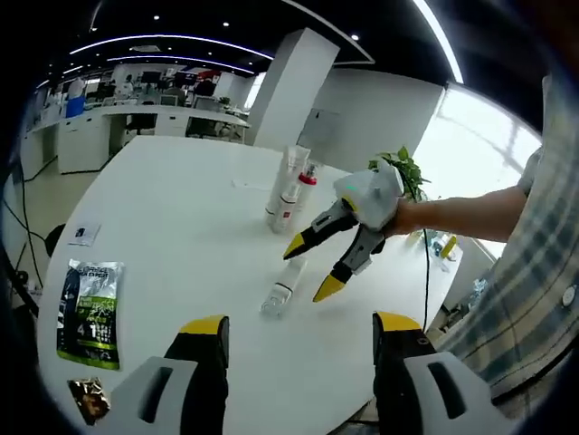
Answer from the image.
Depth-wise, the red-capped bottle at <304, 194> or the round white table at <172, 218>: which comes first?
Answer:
The round white table, I think.
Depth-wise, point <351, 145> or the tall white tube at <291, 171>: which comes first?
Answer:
The tall white tube at <291, 171>, I think.
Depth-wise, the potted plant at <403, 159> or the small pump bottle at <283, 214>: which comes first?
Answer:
The small pump bottle, I think.
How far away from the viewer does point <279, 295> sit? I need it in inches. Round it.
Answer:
Approximately 10 inches.
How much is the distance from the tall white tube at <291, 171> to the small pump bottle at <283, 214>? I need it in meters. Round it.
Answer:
Just about 0.09 meters.
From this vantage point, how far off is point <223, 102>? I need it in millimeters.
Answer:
Close to 3857 millimeters.
